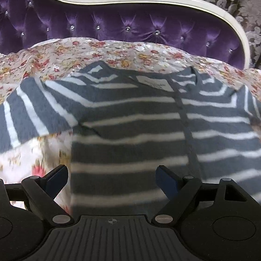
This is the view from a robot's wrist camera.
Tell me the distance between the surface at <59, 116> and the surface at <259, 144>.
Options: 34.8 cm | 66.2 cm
34.8 cm
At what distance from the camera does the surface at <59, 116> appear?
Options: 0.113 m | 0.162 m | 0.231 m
0.231 m
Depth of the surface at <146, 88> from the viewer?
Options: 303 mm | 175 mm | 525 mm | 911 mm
303 mm
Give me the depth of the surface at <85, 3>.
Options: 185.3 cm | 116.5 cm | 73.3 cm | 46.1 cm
46.1 cm
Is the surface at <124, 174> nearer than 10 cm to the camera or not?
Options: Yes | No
No
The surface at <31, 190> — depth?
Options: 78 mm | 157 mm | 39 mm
78 mm
